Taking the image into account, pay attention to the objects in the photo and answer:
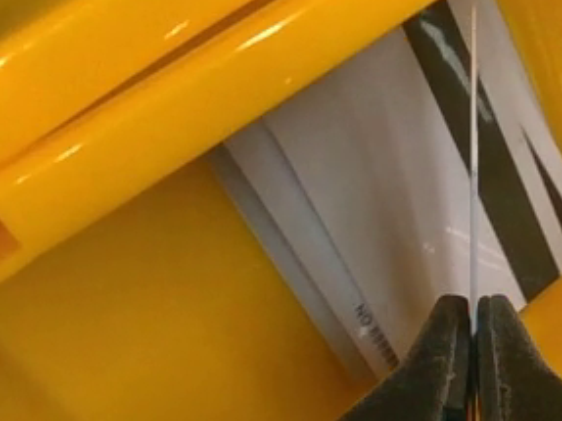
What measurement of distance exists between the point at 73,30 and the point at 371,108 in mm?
94

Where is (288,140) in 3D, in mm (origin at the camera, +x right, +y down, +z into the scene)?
(2, -14, 177)

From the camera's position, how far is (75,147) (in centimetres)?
9.9

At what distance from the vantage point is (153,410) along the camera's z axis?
7.61 inches

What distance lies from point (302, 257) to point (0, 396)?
0.06m

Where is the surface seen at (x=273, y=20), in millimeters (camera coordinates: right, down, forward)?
(0, -23, 104)

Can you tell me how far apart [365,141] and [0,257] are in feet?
0.32

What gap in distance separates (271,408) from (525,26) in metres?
0.11

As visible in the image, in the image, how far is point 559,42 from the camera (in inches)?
7.01

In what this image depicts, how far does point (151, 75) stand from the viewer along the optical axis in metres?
0.10

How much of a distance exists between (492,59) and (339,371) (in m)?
0.08

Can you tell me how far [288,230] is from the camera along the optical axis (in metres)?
0.18

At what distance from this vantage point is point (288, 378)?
0.20 metres

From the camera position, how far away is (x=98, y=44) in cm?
9.8

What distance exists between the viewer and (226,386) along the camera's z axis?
0.650 ft

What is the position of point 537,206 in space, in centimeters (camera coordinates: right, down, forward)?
(6.4, -0.1, 20.5)

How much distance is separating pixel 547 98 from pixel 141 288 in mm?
101

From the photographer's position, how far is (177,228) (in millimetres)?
187
